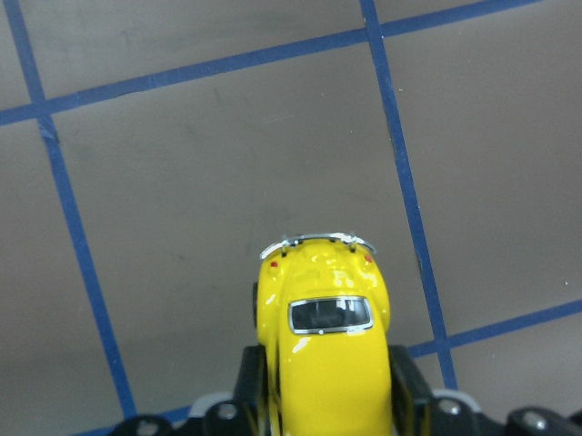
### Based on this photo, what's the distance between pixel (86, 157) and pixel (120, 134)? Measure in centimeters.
2.9 centimeters

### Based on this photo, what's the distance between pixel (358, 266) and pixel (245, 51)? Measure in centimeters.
21.1 centimeters

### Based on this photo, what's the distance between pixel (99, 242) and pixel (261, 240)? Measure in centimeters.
11.6 centimeters

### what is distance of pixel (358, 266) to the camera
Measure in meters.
0.146 meters

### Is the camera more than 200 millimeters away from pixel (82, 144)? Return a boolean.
true

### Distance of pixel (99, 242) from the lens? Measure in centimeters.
30.1 centimeters

